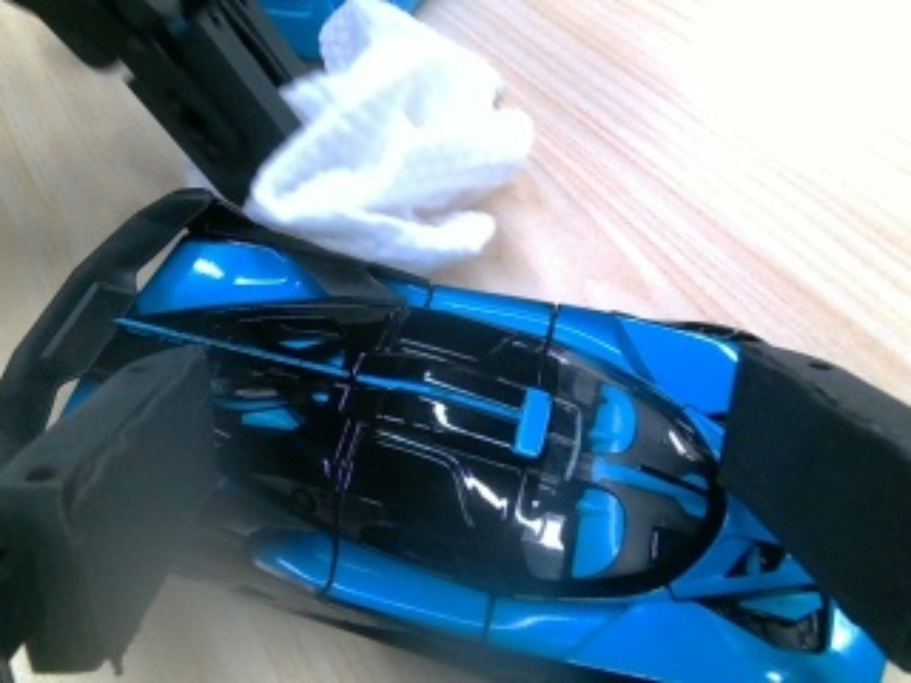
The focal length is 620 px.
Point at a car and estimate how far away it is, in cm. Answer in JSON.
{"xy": [471, 499], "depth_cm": 9.2}
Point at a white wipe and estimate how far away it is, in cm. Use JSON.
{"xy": [405, 146], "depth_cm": 12.7}
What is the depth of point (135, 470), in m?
0.065
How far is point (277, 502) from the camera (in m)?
0.096
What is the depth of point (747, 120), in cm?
18.1
